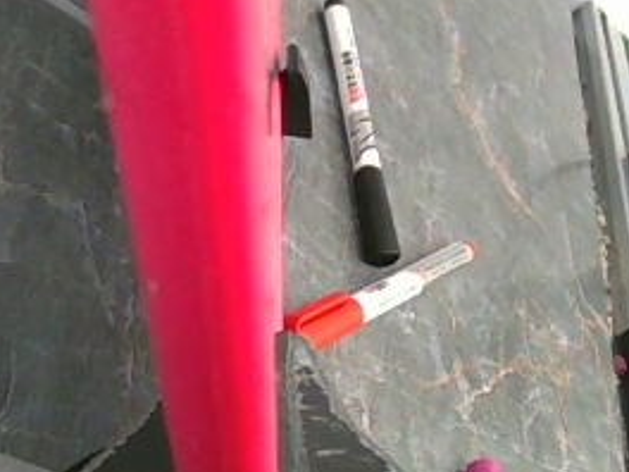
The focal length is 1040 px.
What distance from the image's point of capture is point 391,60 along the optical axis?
0.48 m

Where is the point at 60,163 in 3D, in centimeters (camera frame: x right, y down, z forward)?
(-6.9, -2.0, 27.6)

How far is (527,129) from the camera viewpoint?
56.2 centimetres

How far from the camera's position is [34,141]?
0.896 feet

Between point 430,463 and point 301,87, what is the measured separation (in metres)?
0.14

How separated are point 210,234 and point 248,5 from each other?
1.3 cm

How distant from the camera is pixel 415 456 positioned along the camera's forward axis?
0.33 m

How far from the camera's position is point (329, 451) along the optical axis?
97mm

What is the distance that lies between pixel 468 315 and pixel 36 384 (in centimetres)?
20.8

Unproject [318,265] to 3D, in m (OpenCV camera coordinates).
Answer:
(0.001, 0.010, 0.343)

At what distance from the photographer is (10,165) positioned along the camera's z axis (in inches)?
10.30

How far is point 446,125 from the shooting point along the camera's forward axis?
48.5 cm

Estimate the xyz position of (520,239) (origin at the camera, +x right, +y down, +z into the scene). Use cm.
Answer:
(9.3, 0.2, 47.8)

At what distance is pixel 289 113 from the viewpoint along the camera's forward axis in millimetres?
369

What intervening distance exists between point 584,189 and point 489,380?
0.745ft

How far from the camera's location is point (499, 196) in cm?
48.4
